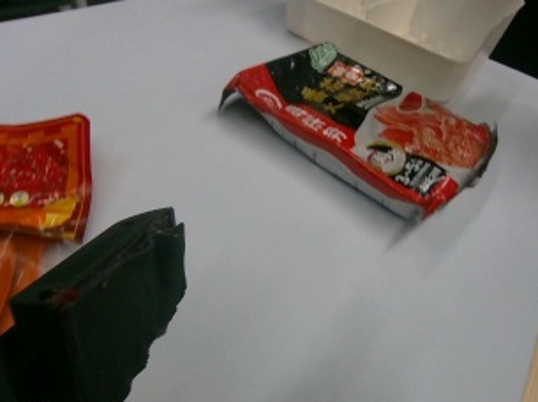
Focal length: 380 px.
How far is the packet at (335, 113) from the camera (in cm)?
29.4
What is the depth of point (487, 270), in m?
0.252
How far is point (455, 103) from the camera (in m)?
0.410
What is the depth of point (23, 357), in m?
0.055
